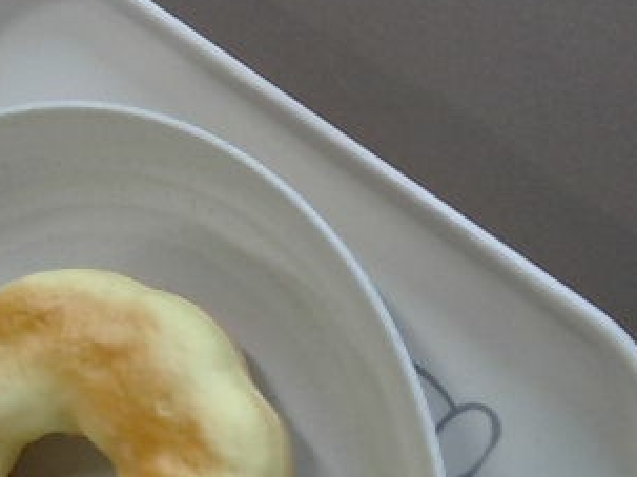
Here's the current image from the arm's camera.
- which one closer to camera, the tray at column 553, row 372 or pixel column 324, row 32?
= tray at column 553, row 372
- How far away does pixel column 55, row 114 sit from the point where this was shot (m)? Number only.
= 0.224
